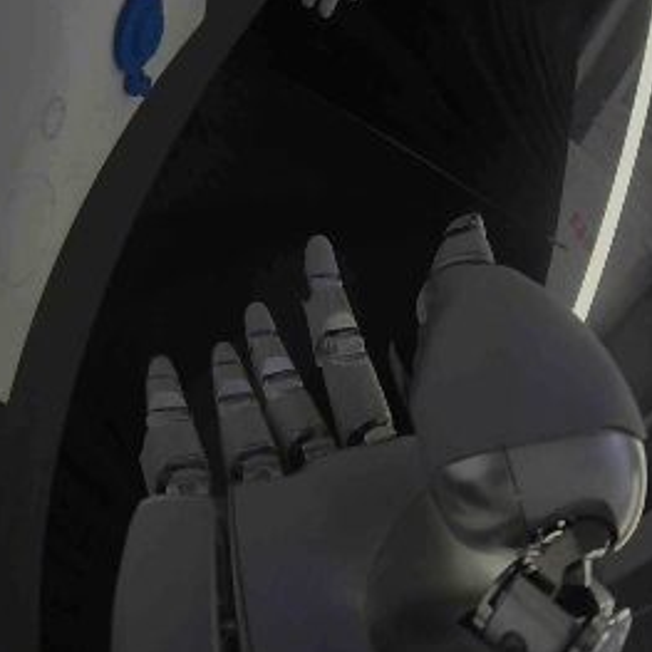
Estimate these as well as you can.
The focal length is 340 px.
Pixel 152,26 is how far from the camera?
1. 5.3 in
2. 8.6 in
2. 8.6 in
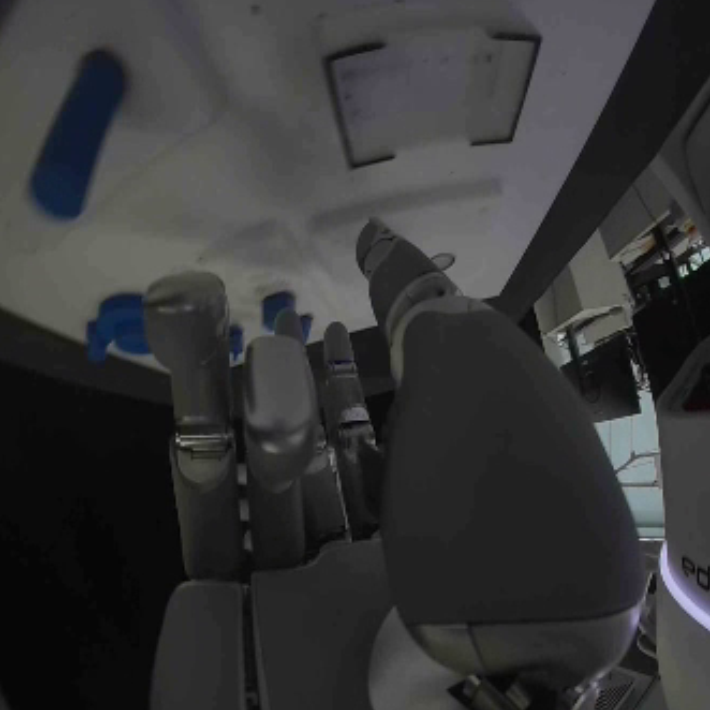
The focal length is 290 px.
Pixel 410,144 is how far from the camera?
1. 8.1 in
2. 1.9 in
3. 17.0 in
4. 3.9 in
4. 3.9 in
